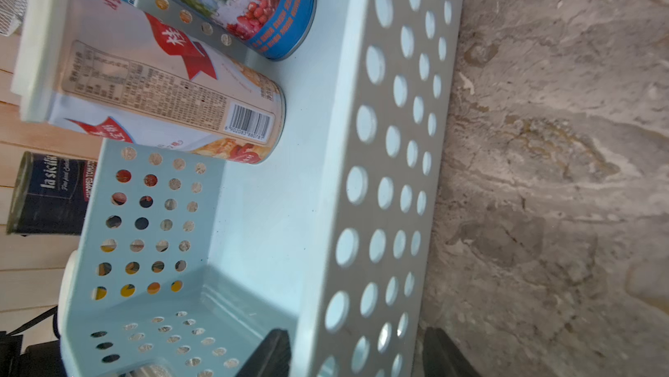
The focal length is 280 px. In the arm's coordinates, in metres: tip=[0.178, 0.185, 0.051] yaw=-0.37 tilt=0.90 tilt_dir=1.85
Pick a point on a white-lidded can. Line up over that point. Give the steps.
White-lidded can: pixel (113, 76)
Going straight down, the gripper lands at: (361, 343)
Error right in the image ≈ -0.100 m
Error up in the image ≈ 0.102 m
Image right, in the arm's axes = (cos(yaw), sin(yaw)) = (cos(-0.37), sin(-0.37)) = (0.932, -0.362)
Image up, in the arm's axes = (-sin(yaw), cos(yaw)) = (0.362, 0.932)
Move = error right × image right + error up × image up = -0.100 × (0.932, -0.362) + 0.102 × (0.362, 0.932) = (-0.056, 0.131) m
Goal = tip + move = (0.178, 0.185) + (-0.056, 0.131) = (0.122, 0.316) m
Length of the move = √((-0.056)² + 0.131²) = 0.142 m
Lined up before moving (within 0.02 m)? 0.142 ≥ 0.02, so no
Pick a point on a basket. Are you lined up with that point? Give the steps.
Basket: pixel (291, 244)
Going straight down, the gripper lands at: (361, 343)
Error right in the image ≈ -0.088 m
Error up in the image ≈ 0.032 m
Image right, in the arm's axes = (cos(yaw), sin(yaw)) = (cos(-0.37), sin(-0.37)) = (0.932, -0.362)
Image up, in the arm's axes = (-sin(yaw), cos(yaw)) = (0.362, 0.932)
Move = error right × image right + error up × image up = -0.088 × (0.932, -0.362) + 0.032 × (0.362, 0.932) = (-0.070, 0.062) m
Goal = tip + move = (0.178, 0.185) + (-0.070, 0.062) = (0.108, 0.247) m
Length of the move = √((-0.070)² + 0.062²) = 0.094 m
Lined up (within 0.02 m)? 0.094 ≥ 0.02, so no
